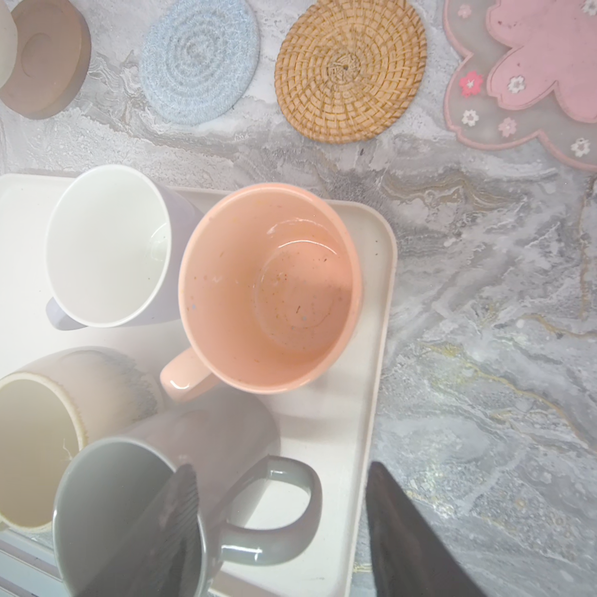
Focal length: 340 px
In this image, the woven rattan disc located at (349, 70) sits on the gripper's right.
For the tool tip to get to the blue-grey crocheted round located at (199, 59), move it 6.1 cm left, 12.2 cm up and 26.2 cm forward.
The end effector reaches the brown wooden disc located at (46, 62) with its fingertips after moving 21.3 cm left, 12.5 cm up and 31.0 cm forward.
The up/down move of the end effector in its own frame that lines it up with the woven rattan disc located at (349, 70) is 11.2 cm up.
